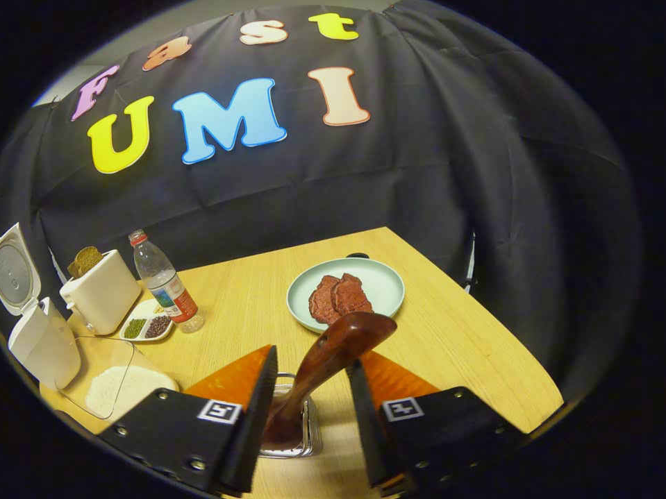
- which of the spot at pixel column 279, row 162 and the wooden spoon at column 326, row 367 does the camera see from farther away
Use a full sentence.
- Of the spot at pixel column 279, row 162 and the wooden spoon at column 326, row 367, the one farther from the camera is the spot at pixel column 279, row 162.
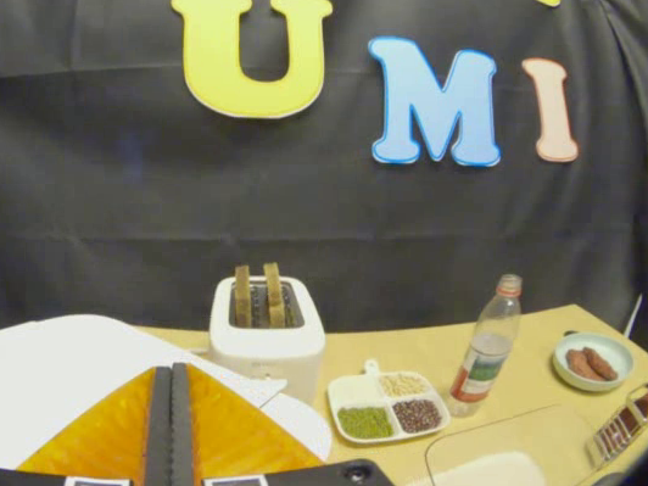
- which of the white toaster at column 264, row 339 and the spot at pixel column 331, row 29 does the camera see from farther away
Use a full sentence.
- Of the white toaster at column 264, row 339 and the spot at pixel column 331, row 29, the one farther from the camera is the spot at pixel column 331, row 29.
